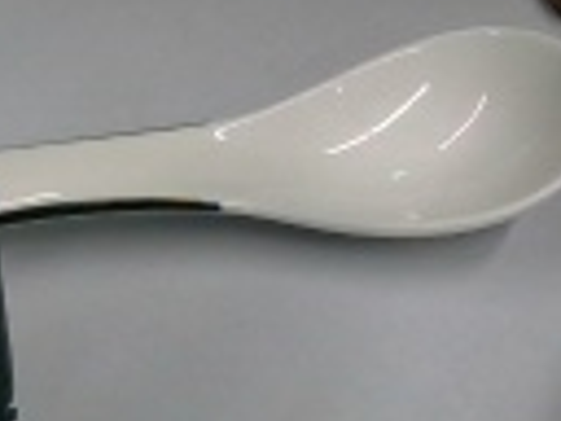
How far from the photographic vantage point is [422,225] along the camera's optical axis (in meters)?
0.153

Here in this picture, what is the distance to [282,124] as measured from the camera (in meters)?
0.167

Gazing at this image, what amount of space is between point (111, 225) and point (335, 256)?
39 mm

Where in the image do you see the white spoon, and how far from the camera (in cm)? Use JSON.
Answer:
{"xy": [330, 146], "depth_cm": 16.7}

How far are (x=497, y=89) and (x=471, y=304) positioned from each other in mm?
39

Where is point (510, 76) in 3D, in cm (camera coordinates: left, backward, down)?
(-4.2, -16.8, -2.4)

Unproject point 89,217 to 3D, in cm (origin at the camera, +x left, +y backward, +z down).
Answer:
(3.2, -16.8, 0.1)

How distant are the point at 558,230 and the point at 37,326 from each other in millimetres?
91

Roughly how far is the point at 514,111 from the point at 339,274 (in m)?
0.042

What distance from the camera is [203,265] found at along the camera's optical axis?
0.164 meters

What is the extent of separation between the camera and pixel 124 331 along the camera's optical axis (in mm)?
155

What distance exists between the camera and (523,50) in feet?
0.549

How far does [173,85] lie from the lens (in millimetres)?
188

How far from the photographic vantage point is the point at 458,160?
16.6 centimetres

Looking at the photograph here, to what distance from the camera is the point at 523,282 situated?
164 mm
